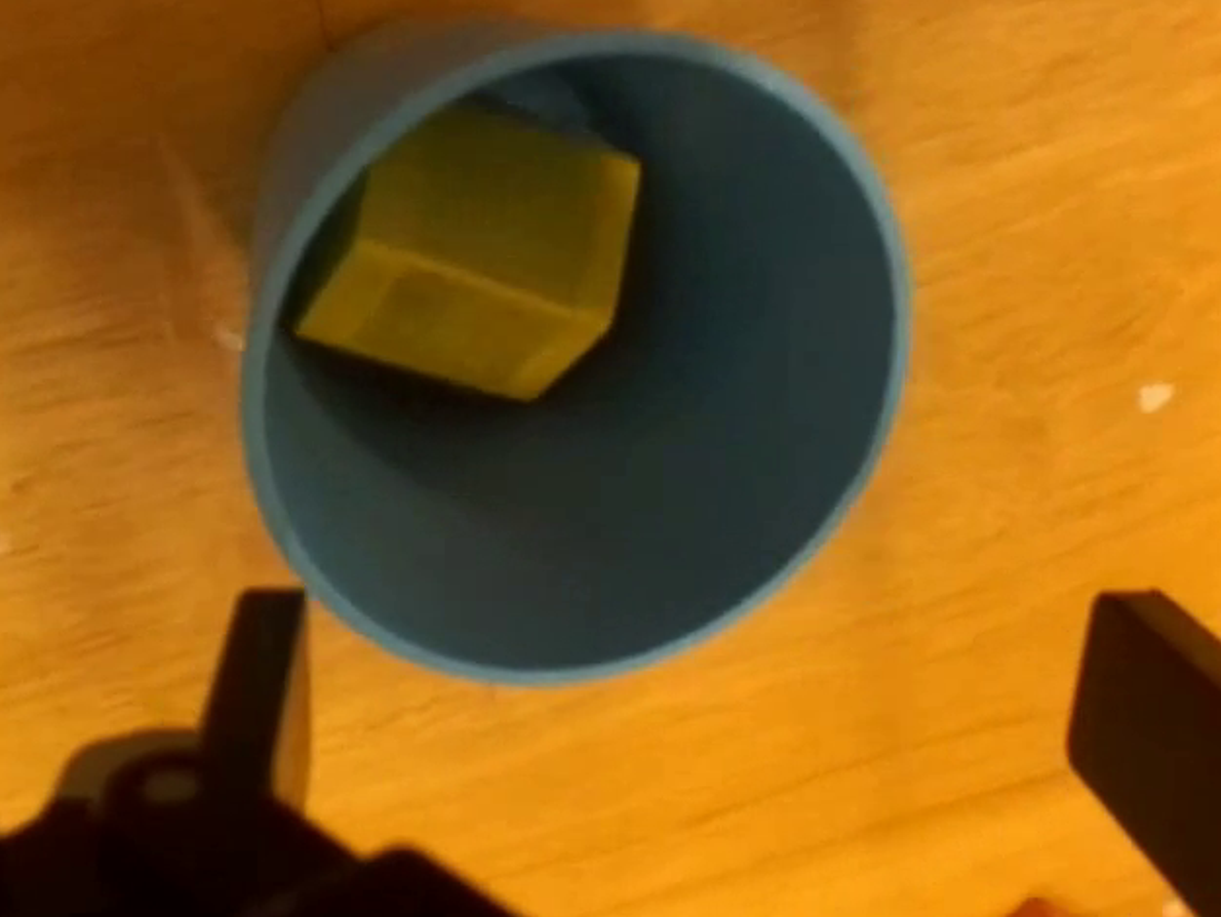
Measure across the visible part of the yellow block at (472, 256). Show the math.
True span ≈ 3.8 cm
Endpoints: (437, 379), (514, 115)
Apparent span = sqrt((514 - 437)^2 + (379 - 115)^2) = 275 px
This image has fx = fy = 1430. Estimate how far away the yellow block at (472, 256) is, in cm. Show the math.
Depth = focal length * true span / apparent span = 1430 * 3.8 / 275 = 19.8 cm
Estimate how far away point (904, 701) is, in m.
0.303
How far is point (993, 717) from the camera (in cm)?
31.1
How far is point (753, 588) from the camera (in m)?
0.175
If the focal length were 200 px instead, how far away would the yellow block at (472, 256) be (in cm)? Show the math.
Depth = focal length * true span / apparent span = 200 * 3.8 / 275 = 2.8 cm
